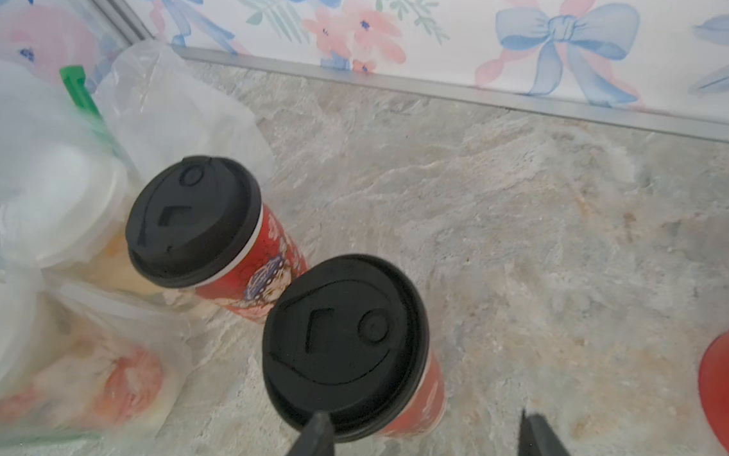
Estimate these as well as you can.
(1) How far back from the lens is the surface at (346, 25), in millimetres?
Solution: Around 553 millimetres.
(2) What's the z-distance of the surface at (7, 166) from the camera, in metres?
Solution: 0.353 metres or so.
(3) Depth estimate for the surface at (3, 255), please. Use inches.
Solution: About 13.6 inches from the camera.
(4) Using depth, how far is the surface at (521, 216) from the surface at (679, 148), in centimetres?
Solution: It comes to 17.7 centimetres.
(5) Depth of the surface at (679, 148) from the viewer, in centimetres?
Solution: 39.0 centimetres, roughly.
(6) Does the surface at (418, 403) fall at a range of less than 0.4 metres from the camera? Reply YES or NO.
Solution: YES
